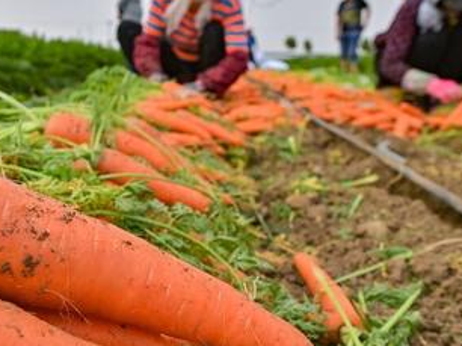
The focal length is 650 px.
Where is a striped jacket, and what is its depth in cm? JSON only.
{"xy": [192, 38], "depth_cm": 358.3}
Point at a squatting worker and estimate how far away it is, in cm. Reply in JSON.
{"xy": [194, 21], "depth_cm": 351.5}
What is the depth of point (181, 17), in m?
3.511
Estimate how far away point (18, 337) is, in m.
1.102
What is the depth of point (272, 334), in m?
1.274
